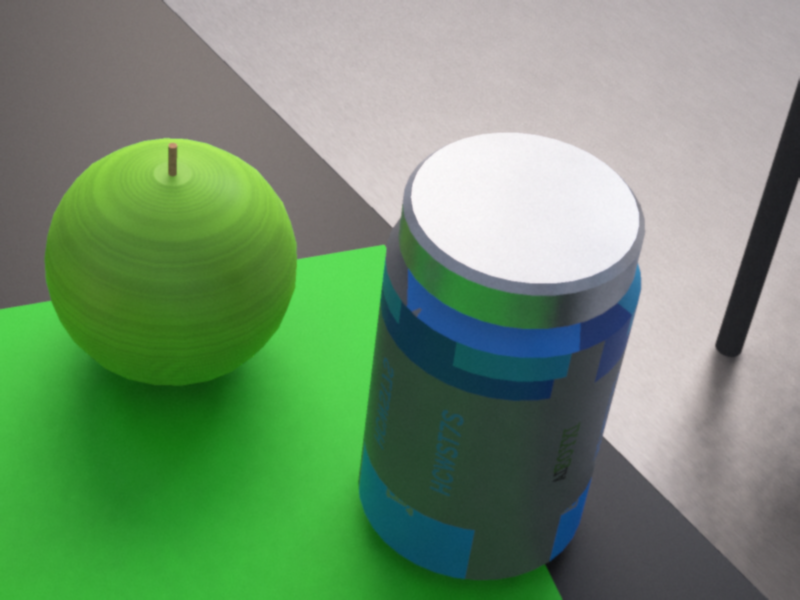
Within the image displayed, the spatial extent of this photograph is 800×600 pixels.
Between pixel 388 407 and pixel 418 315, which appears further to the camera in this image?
pixel 388 407

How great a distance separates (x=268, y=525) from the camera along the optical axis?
1.578 feet

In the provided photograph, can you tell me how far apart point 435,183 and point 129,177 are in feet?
0.34

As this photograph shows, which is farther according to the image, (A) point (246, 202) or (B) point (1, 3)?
(B) point (1, 3)

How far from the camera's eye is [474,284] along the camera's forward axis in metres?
0.40

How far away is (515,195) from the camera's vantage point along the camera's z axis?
418mm

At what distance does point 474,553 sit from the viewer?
0.46 m

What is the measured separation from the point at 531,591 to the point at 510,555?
0.059 ft

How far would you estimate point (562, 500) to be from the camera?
0.46 m

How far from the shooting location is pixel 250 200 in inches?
19.12

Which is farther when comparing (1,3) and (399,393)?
(1,3)

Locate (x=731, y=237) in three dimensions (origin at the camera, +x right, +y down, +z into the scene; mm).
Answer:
(361, -68, 1869)

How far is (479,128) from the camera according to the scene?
6.448ft

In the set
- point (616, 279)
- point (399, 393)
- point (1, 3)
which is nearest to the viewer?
point (616, 279)

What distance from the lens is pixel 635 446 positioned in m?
1.63

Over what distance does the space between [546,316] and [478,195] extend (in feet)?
0.12

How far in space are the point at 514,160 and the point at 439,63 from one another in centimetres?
164.0

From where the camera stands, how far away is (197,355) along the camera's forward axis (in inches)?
19.00

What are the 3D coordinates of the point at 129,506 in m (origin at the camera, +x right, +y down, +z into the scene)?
(-0.076, 0.058, 0.481)

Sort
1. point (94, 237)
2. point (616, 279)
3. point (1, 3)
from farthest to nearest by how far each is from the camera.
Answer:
point (1, 3) → point (94, 237) → point (616, 279)

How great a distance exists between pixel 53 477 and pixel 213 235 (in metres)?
0.08

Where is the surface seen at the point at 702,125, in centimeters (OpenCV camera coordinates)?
(35.4, -20.4, 201.0)

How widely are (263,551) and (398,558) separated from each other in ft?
0.12
